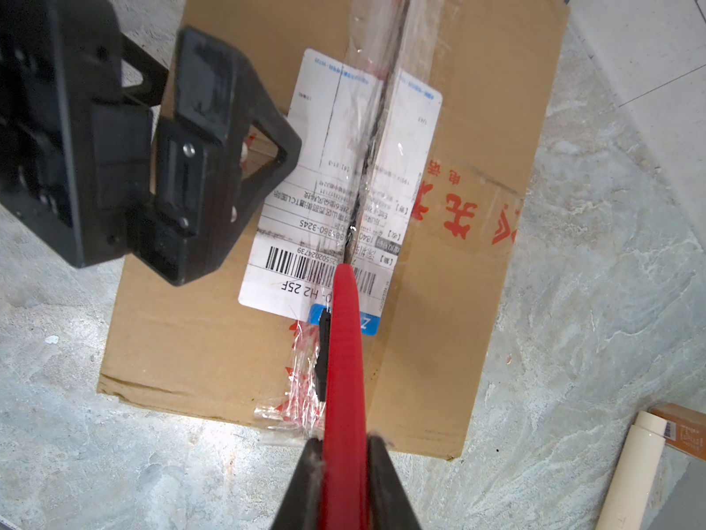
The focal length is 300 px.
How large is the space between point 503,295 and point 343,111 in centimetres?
27.6

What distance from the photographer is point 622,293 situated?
394mm

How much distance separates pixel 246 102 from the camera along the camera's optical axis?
89 millimetres

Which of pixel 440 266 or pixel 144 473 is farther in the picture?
pixel 144 473

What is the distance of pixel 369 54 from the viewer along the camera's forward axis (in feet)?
0.54

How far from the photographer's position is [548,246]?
36.2 cm

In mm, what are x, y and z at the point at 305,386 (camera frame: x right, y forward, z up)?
(-26, 154, -61)

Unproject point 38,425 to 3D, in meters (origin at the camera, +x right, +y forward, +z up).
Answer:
(-0.259, 0.222, -0.123)

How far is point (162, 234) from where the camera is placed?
0.09 m

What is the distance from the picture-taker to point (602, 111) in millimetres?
384

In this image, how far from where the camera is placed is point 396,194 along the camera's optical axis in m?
0.17

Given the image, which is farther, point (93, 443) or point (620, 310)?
point (620, 310)

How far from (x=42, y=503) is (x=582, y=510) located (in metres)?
0.59

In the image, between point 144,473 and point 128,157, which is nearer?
point 128,157

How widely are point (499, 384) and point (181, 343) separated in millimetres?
338

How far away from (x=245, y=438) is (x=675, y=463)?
588mm

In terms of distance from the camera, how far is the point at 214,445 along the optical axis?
0.849 ft
